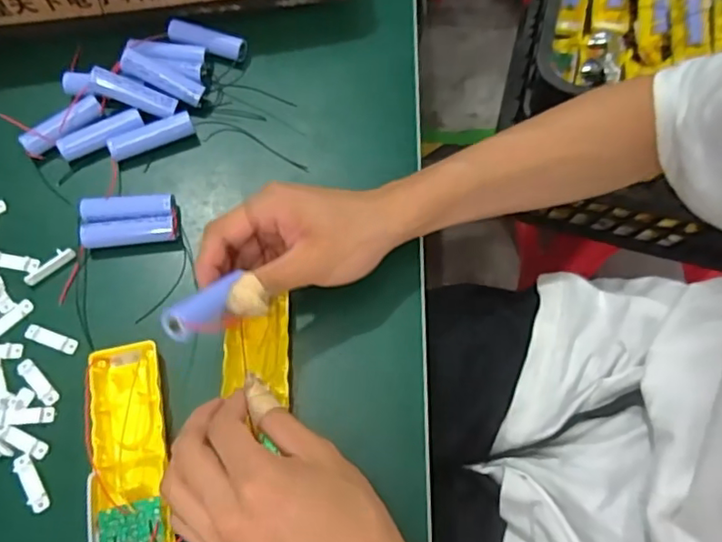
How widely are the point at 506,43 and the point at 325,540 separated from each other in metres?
1.393

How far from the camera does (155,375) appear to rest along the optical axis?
380mm

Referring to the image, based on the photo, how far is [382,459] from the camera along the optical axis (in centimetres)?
36.8

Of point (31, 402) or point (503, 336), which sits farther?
point (503, 336)

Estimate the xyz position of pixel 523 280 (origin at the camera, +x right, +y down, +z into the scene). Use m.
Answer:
(0.280, 0.016, 0.998)

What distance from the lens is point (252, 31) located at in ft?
1.636

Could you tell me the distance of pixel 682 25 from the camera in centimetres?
69.0

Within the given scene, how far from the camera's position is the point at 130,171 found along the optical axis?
0.449 m

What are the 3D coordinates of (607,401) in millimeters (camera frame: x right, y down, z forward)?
(186, 98, 436)

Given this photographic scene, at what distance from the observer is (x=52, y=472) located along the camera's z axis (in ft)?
1.195

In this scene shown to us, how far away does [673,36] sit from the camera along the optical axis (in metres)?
0.685

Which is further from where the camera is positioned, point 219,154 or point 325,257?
point 219,154

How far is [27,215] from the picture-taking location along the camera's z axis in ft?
1.420

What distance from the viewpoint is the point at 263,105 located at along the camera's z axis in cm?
47.2

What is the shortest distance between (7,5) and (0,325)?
25.4cm

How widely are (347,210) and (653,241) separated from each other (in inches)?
20.85

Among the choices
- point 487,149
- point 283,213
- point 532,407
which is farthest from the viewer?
point 532,407

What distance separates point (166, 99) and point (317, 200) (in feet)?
0.582

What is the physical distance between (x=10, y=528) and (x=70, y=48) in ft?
1.215

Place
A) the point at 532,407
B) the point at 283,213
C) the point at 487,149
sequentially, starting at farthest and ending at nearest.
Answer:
the point at 532,407 → the point at 487,149 → the point at 283,213

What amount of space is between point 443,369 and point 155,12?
377 mm

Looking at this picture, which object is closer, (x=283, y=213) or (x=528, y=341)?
(x=283, y=213)

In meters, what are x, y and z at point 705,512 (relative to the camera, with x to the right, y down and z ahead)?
(0.212, 0.149, 0.357)
